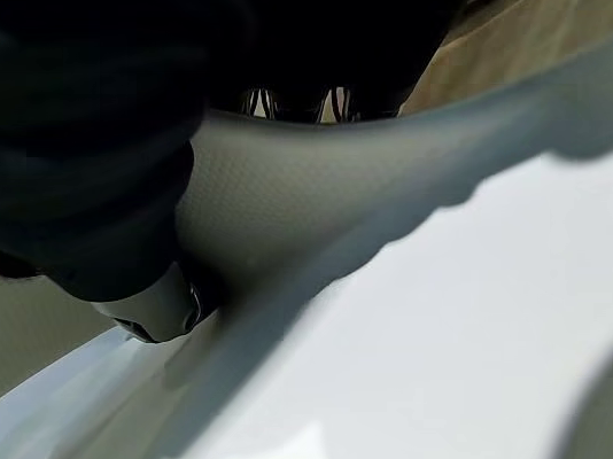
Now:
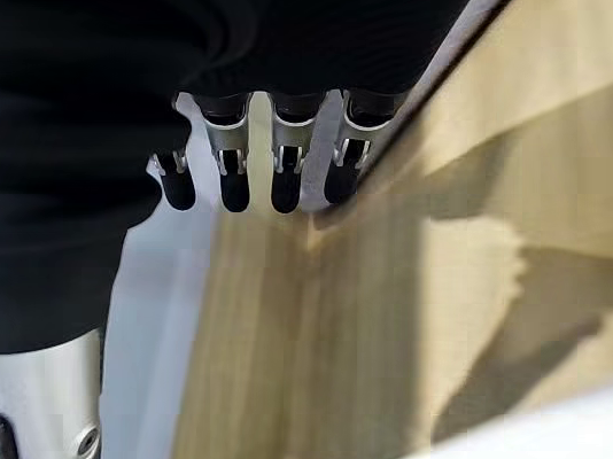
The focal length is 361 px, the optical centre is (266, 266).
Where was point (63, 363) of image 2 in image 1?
on the gripper
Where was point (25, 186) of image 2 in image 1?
on the gripper
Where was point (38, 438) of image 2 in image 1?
moved
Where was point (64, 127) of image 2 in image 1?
on the gripper
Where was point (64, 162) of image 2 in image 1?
on the gripper
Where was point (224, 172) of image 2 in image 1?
moved
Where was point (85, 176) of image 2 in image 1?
on the gripper
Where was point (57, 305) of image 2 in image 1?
on the gripper
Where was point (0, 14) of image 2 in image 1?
on the gripper
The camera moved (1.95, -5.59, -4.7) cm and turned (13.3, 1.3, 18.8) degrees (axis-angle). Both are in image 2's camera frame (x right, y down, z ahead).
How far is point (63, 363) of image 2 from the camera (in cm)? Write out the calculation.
Same point in image 1: it moves with the camera, so can't triangulate
Depth by eye ≈ 6.8 cm
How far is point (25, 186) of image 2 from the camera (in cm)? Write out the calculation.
Same point in image 1: it moves with the camera, so can't triangulate
Depth by eye ≈ 5.1 cm
